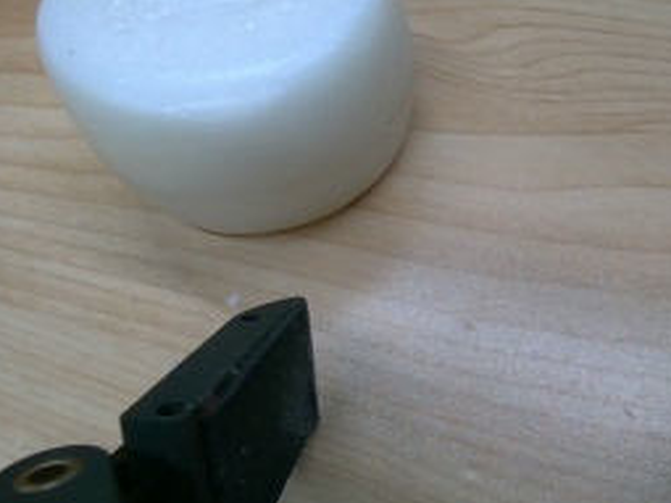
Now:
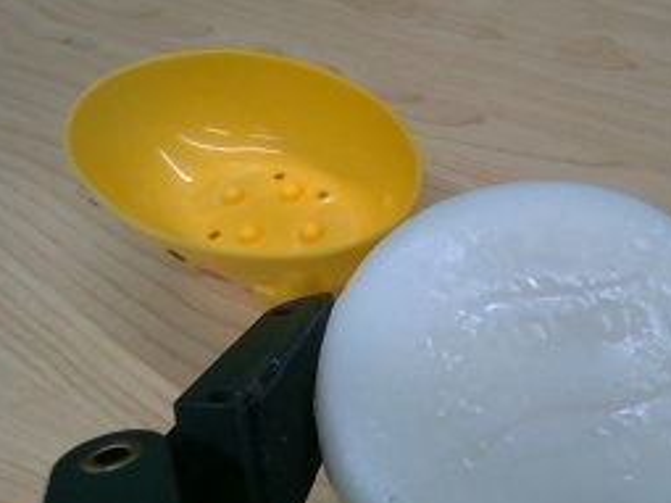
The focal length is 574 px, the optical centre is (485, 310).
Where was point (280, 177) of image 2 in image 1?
out of view
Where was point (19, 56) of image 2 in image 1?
out of view
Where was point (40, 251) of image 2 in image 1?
out of view
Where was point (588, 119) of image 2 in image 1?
out of view
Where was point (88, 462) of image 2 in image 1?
on the gripper
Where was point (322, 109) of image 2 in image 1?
out of view
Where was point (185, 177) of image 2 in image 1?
out of view
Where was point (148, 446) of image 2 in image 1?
on the gripper
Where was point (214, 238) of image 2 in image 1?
out of view
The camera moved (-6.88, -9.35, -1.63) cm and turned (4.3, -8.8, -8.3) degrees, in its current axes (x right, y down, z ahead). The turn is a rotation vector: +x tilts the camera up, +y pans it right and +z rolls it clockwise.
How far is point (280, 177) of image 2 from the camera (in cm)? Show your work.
Match in image 1: out of view, so can't triangulate
Depth by eye ≈ 20.5 cm
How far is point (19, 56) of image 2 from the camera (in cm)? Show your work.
Match in image 1: out of view, so can't triangulate
Depth by eye ≈ 30.1 cm
